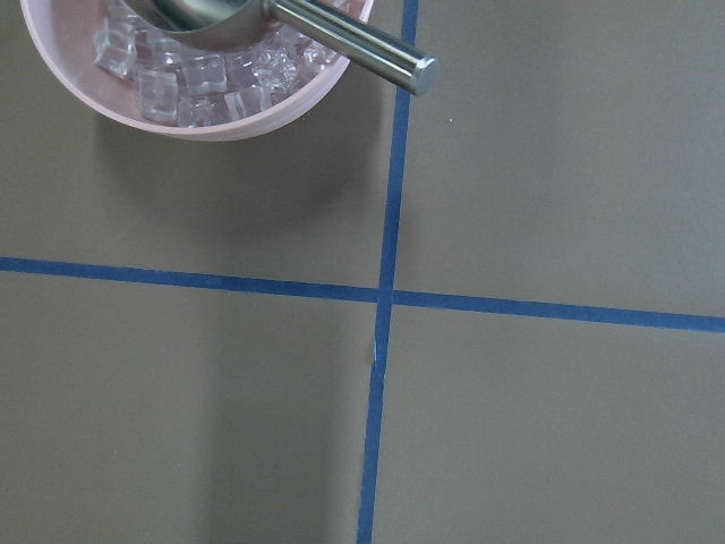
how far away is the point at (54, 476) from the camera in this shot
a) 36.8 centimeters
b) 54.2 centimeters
a) 36.8 centimeters
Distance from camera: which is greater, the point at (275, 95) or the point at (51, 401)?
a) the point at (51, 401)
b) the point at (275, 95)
a) the point at (51, 401)
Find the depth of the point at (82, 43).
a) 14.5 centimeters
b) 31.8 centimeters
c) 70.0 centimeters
b) 31.8 centimeters
